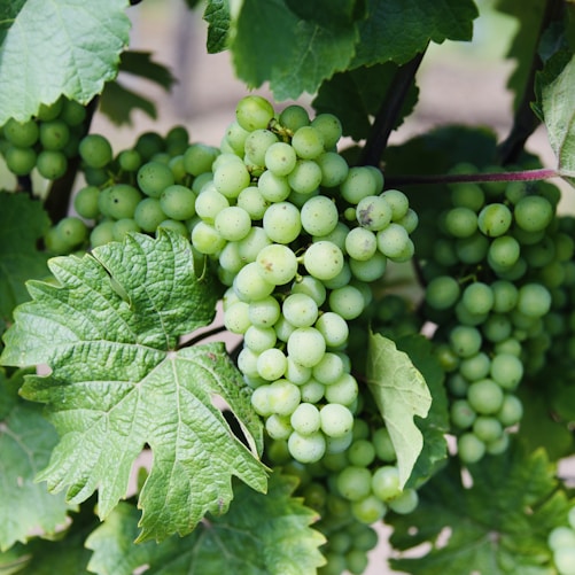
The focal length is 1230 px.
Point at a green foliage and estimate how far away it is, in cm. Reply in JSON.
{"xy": [398, 398], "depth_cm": 49.2}
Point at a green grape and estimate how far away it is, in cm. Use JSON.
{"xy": [319, 216], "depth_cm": 46.5}
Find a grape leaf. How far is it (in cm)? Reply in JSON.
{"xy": [219, 538], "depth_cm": 56.3}
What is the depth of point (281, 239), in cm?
47.0
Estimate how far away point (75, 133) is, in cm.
55.1
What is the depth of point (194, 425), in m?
0.49
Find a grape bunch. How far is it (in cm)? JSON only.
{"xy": [298, 264], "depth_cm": 47.7}
